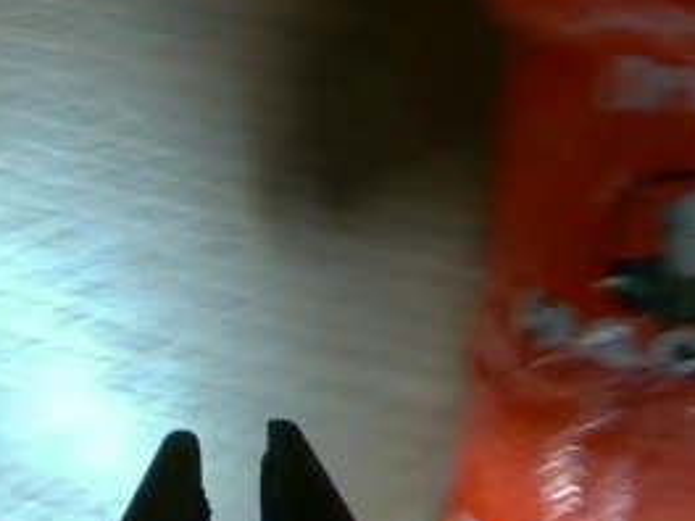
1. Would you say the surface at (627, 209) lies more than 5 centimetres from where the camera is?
yes
